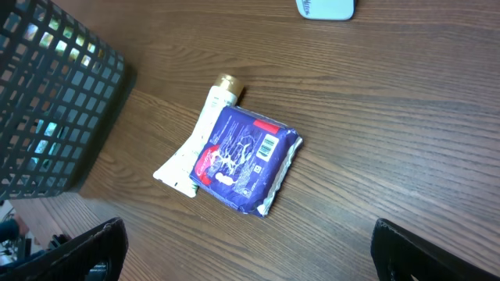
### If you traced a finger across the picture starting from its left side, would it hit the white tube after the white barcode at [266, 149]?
No.

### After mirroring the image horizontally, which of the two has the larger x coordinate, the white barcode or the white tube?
The white tube.

